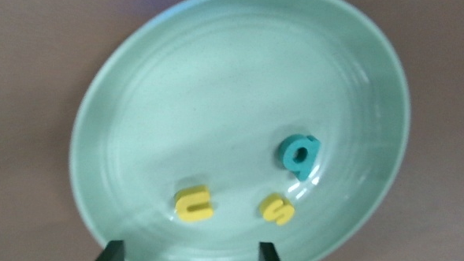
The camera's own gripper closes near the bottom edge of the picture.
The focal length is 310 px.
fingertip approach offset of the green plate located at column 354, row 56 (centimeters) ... 2
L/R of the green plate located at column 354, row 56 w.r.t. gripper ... right
